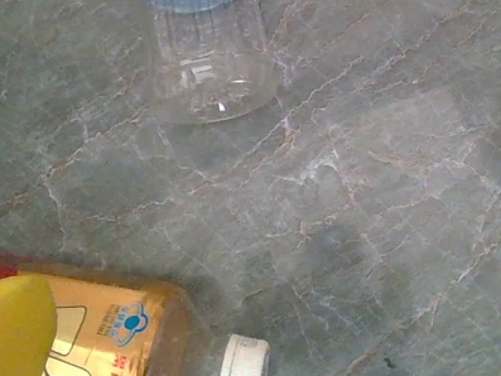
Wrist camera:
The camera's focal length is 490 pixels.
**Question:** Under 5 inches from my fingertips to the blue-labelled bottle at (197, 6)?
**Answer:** No.

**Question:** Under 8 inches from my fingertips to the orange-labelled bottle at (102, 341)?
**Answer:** Yes.

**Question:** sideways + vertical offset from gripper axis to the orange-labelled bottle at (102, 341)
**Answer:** Left by 3.0 inches, down by 3.6 inches.

